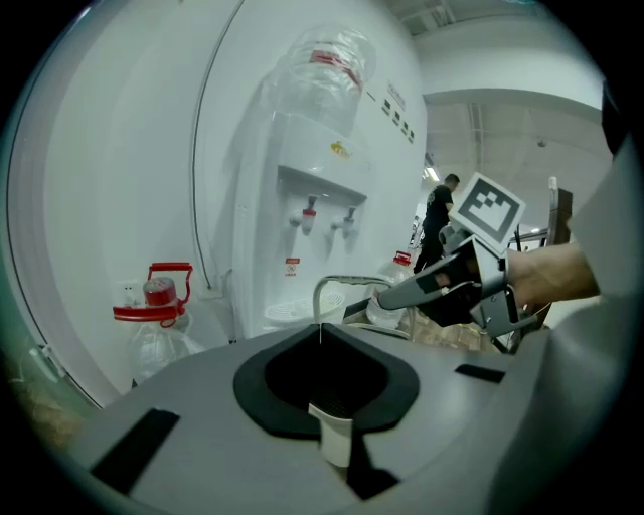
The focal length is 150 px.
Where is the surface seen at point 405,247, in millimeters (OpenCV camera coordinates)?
(796, -66, 1317)

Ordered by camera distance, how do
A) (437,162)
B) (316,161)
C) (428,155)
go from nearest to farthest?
(316,161)
(428,155)
(437,162)

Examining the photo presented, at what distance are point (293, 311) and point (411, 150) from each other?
4.477 feet

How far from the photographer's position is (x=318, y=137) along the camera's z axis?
23.4 centimetres

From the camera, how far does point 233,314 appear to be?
48.4 centimetres

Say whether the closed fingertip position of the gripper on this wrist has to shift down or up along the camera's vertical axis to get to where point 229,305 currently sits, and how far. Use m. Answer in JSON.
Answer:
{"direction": "down", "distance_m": 0.131}

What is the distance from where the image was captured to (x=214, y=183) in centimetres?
35.7

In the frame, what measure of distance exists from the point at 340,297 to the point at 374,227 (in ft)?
2.081

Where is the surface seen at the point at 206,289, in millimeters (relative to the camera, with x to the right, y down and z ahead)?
(-373, 113, 426)

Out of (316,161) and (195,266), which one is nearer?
(316,161)

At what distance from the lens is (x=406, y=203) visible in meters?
1.090

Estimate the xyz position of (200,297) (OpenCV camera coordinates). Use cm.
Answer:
(-39.8, 14.2, 42.0)

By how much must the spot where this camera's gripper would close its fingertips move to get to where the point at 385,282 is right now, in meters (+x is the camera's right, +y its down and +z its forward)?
(0.079, -0.017, 0.080)

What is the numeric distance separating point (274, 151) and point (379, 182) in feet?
2.566

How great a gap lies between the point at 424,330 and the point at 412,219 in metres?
0.948

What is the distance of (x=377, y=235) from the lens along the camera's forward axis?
0.952 m

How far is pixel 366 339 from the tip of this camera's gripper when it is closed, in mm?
34

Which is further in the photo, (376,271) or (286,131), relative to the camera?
(376,271)

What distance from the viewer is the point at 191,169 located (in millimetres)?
304

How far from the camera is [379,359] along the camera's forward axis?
0.062 meters

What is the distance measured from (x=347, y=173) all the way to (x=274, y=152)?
160mm

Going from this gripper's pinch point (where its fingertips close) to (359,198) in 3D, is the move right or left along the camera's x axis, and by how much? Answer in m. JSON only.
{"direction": "right", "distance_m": 0.089}

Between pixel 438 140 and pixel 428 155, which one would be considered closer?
pixel 438 140

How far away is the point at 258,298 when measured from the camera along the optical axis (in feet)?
0.911

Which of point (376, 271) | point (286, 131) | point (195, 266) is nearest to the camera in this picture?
point (286, 131)

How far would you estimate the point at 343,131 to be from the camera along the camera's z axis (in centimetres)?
34.4

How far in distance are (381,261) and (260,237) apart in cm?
101.7
